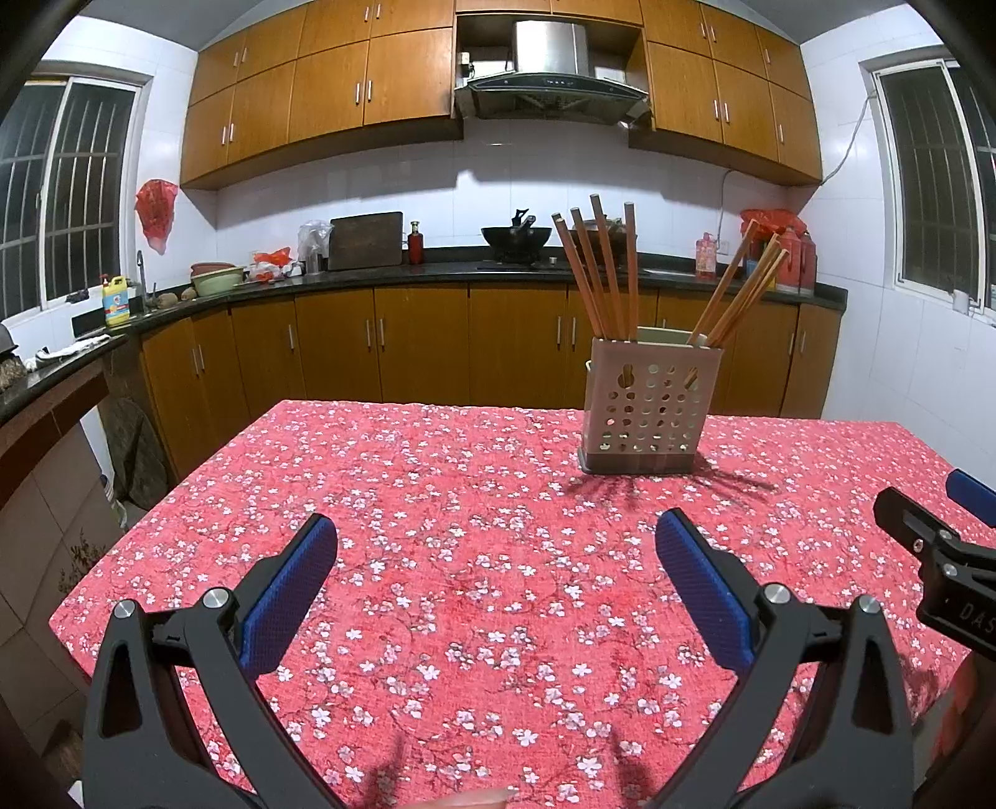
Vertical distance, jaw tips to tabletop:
13.5 centimeters
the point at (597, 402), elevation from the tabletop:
7.9 centimeters
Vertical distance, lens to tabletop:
21.8 centimeters
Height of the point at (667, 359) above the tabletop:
12.7 centimeters
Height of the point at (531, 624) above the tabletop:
0.0 centimeters
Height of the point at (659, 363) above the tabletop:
12.3 centimeters
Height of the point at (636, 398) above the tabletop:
8.5 centimeters
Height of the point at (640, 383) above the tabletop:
10.2 centimeters
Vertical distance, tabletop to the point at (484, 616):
0.0 centimeters
